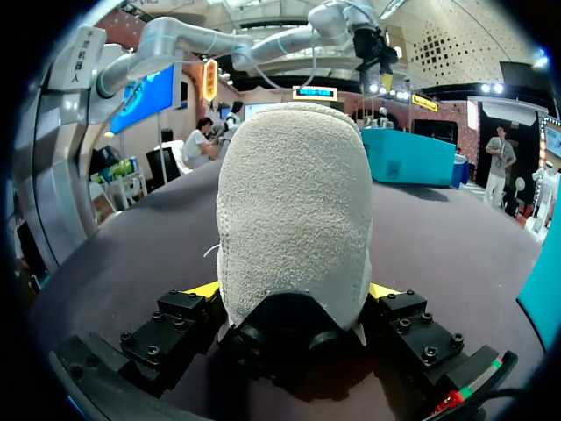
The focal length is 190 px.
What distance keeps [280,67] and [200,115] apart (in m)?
3.495

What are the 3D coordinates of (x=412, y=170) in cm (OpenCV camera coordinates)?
(32.4, -12.3, 41.6)

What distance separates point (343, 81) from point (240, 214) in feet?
24.852

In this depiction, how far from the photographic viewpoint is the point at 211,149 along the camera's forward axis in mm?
2753

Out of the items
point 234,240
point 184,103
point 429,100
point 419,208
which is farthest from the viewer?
point 429,100

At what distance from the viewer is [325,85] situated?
5.579 metres

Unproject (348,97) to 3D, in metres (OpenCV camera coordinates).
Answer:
(2.057, -4.372, 5.622)

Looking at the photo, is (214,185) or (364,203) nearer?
(364,203)

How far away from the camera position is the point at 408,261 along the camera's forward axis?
162 millimetres

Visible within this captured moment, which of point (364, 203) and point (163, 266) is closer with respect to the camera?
point (364, 203)

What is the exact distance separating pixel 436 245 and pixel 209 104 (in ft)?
17.249

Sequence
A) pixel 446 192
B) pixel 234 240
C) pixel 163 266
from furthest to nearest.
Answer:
1. pixel 446 192
2. pixel 163 266
3. pixel 234 240

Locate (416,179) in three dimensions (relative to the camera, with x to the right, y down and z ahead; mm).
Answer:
(346, -102, 426)

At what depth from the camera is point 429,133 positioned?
4.560 m

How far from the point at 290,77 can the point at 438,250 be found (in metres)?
7.444

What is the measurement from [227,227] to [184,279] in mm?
127

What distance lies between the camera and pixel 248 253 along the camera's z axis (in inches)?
2.40

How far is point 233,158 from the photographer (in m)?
0.062

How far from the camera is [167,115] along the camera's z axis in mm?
2737

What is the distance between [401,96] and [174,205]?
7007 millimetres

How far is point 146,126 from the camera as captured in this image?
2.119 m

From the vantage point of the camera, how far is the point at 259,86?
568.8 centimetres

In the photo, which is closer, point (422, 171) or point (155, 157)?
point (422, 171)
